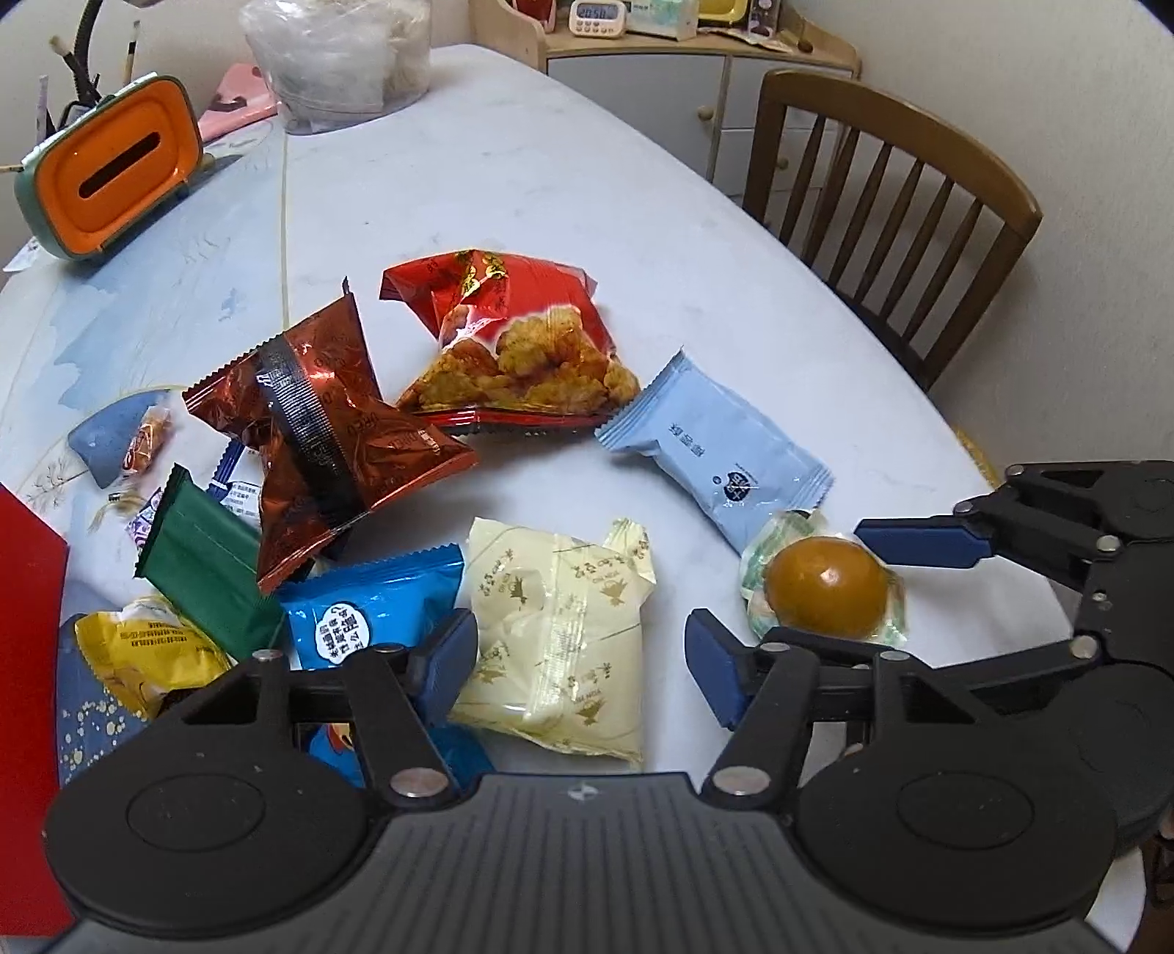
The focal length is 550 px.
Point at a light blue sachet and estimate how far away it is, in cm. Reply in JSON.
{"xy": [715, 448], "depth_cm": 20.6}
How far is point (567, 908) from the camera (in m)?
0.04
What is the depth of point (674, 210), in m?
0.33
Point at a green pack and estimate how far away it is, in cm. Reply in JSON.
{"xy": [197, 551], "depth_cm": 17.6}
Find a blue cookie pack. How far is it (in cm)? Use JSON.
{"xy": [360, 624], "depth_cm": 15.1}
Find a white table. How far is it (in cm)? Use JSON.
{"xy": [587, 183], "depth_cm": 35.4}
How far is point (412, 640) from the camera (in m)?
0.15
